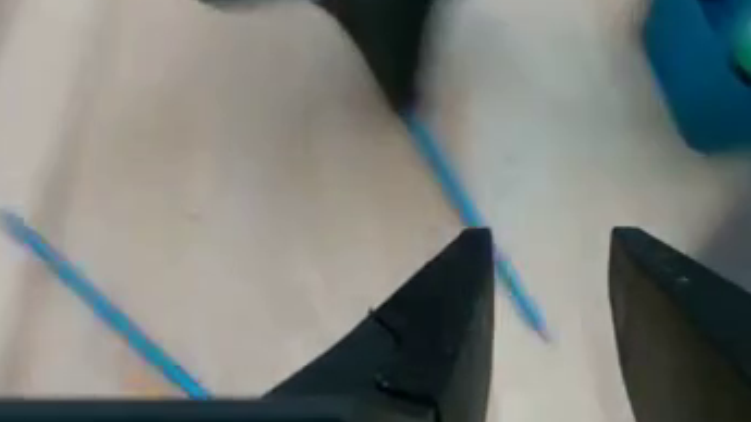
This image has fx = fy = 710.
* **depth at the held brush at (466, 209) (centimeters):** 35
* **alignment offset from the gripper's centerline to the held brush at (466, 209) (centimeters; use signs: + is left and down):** [2, 10]
